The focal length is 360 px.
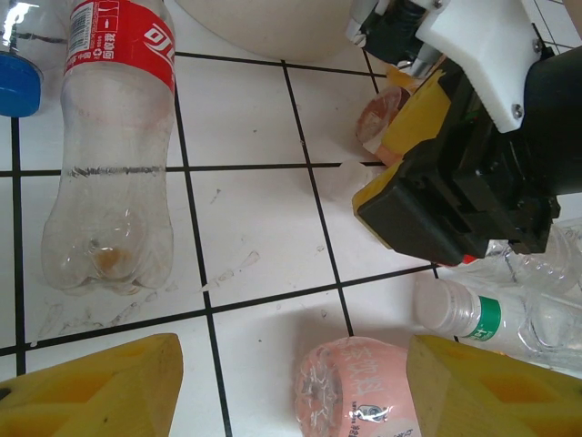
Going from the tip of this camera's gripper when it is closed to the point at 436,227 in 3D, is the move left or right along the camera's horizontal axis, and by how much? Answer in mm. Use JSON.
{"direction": "right", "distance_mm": 67}

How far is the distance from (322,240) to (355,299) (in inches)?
2.00

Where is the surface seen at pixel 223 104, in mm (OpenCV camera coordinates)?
(-52, -92, 284)

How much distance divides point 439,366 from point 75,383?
0.244 ft

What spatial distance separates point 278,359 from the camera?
23.8 cm

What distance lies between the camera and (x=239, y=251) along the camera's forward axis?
0.823 ft

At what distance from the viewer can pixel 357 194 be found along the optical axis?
21.3 cm

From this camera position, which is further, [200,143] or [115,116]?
[200,143]

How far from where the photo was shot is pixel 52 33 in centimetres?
24.6

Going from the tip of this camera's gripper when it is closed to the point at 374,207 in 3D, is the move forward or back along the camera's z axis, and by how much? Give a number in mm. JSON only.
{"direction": "forward", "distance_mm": 82}

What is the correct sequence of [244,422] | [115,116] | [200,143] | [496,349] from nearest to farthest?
[115,116]
[244,422]
[200,143]
[496,349]

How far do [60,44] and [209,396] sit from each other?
10.01 inches

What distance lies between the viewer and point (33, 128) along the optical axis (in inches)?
8.76

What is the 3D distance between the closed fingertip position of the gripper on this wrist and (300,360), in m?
0.162

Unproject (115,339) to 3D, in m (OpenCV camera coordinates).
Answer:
(-0.100, 0.068, 0.205)

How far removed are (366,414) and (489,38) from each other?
17.3 centimetres

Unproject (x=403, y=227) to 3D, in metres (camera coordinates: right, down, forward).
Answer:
(0.056, 0.003, 0.176)

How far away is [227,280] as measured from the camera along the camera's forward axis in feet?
0.790

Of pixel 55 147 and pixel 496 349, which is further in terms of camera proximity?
pixel 496 349

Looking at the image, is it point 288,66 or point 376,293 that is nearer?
point 376,293

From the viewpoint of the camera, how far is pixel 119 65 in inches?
7.60

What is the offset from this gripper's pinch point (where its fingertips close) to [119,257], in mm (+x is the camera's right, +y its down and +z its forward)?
(-81, -17, 75)

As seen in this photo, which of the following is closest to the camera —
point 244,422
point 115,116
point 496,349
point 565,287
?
point 115,116

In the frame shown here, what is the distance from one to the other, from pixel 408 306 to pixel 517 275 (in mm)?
145

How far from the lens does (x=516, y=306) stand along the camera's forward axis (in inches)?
12.79

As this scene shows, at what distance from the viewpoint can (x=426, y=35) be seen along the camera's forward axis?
0.122m

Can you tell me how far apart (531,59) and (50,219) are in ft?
0.742
